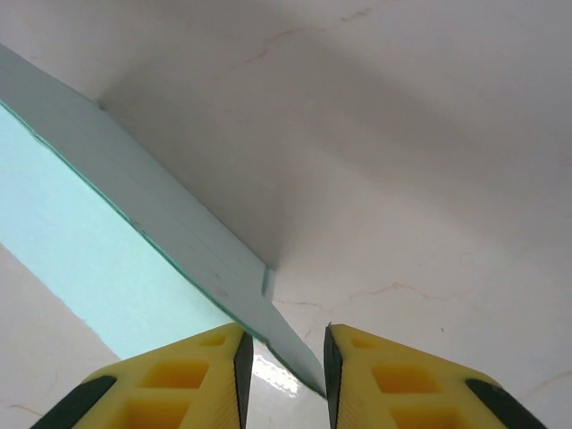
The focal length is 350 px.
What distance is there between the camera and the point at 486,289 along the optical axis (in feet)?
0.706

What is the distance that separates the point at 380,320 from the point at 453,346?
0.049m

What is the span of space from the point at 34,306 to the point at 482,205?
0.969ft

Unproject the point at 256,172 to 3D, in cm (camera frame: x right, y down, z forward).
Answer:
(-1.7, -2.6, 21.7)

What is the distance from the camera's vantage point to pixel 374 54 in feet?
0.683

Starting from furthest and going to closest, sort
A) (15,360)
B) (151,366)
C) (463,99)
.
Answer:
(15,360), (463,99), (151,366)

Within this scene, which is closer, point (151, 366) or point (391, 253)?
point (151, 366)

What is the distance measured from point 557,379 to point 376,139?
7.36 inches

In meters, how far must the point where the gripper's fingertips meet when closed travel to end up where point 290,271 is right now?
0.127

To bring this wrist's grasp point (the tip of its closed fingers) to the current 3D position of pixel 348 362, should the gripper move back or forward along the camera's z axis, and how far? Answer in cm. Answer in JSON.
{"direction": "back", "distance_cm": 2.4}

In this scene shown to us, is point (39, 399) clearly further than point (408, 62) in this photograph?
Yes

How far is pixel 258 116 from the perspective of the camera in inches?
8.45

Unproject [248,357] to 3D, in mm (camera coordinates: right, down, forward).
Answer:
(-9, 36, 89)

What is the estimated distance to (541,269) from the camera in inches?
8.37

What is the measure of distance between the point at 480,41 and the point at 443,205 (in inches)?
3.86

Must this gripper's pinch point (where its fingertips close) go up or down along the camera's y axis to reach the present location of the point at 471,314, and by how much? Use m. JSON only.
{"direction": "down", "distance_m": 0.028}

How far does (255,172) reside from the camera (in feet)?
0.713

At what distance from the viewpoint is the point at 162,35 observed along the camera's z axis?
214 mm

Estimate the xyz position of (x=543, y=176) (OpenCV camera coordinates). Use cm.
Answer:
(15.5, -2.3, 20.8)

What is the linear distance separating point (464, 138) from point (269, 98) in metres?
0.119

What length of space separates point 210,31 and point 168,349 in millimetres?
198

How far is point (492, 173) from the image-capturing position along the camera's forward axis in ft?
0.688

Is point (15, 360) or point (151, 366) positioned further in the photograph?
point (15, 360)

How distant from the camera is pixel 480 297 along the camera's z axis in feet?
0.708

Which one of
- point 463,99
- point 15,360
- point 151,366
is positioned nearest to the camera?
point 151,366

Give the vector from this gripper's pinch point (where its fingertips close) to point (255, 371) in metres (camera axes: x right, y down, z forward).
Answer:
(-0.020, 0.068, 0.134)

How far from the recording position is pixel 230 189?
21.9cm
